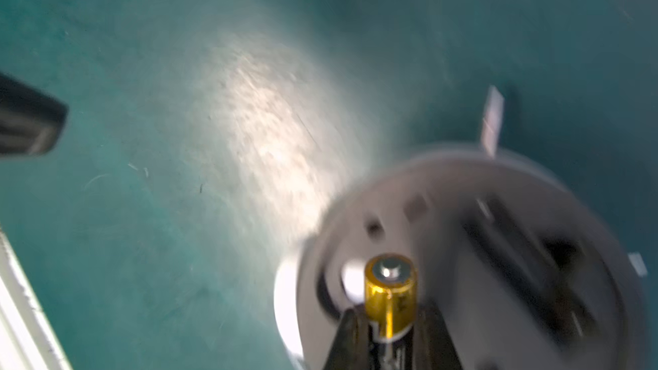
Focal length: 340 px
To line the gripper up with the battery at (389, 269), it should move 0.2 cm to the right and 2.6 cm up.
The camera is separated from the battery at (389, 269) by 8.0 cm.
